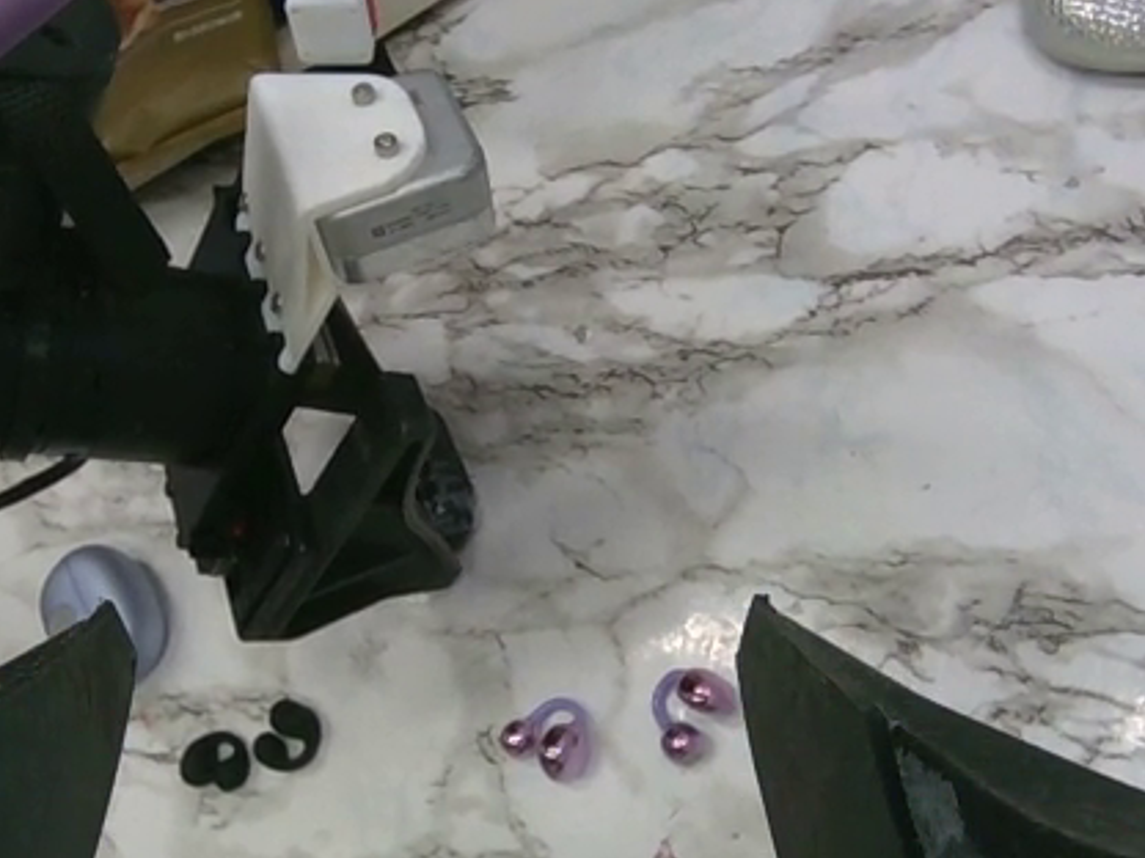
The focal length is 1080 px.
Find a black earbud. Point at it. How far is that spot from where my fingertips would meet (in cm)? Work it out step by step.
Where the fingertips would meet: at (431, 638), depth ≈ 14.9 cm
Black earbud: at (293, 721), depth ≈ 39.3 cm
Forward = object depth − fingertip depth = 39.3 − 14.9 = 24.4 cm
Right of the fingertips ≈ -6.0 cm
Down from the fingertips ≈ 6.3 cm
Distance = √(forward² + right² + down²) = √(24.4² + (-6.0)² + 6.3²) = 25.9 cm
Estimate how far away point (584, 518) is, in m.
0.374
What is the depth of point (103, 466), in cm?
49.1
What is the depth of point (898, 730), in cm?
9.8
